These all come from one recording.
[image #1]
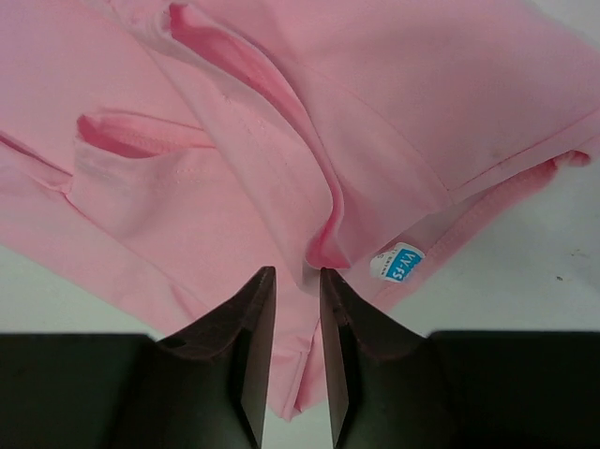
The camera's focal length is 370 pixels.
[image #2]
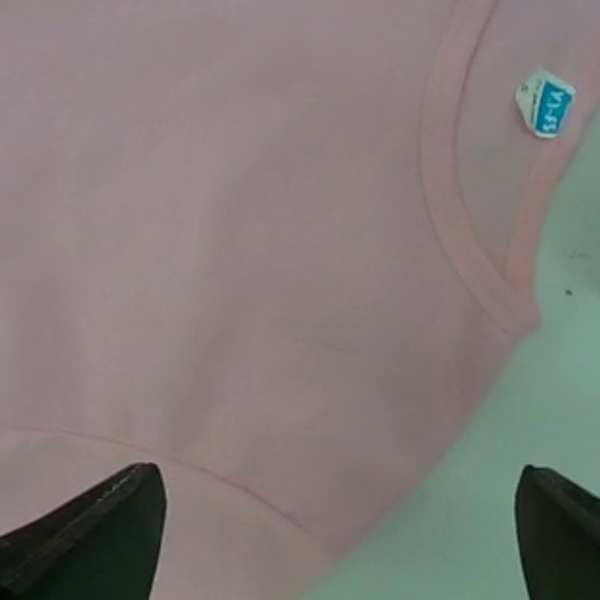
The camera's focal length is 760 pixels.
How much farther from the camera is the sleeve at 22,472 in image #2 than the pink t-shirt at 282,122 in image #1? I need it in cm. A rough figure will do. 14cm
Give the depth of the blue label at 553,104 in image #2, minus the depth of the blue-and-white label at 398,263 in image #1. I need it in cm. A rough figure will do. 10cm
